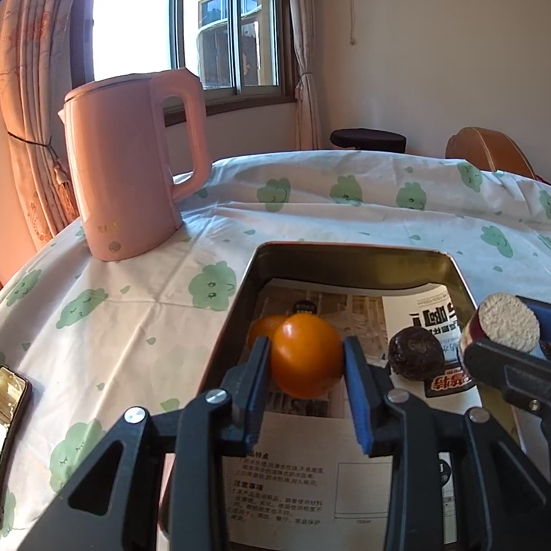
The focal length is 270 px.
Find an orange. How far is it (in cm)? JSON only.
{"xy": [307, 345], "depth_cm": 10.3}
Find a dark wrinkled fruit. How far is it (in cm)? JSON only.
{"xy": [416, 353], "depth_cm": 14.6}
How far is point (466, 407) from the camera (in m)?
0.130
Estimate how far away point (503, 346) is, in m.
0.080
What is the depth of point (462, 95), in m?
1.676
